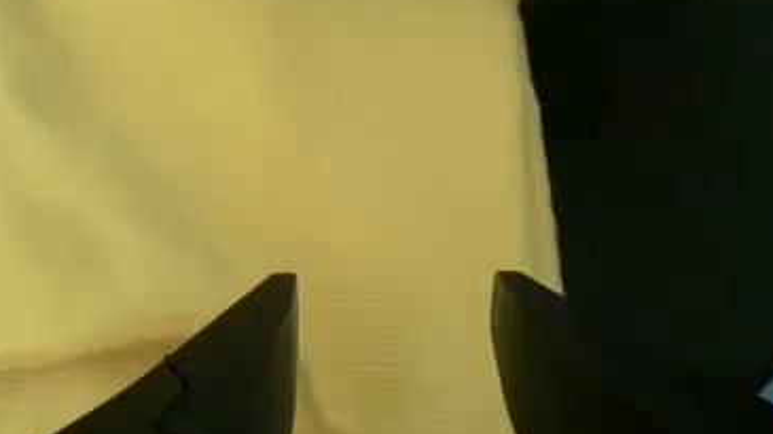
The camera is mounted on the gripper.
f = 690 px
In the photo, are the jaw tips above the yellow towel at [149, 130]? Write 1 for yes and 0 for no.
0.
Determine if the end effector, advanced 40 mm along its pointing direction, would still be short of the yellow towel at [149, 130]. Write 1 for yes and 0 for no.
1
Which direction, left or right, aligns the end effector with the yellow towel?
Should be left.
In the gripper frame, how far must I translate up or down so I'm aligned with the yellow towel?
8 mm up relative to the gripper axis.
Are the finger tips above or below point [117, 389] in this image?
The finger tips appear above point [117, 389] in the image.
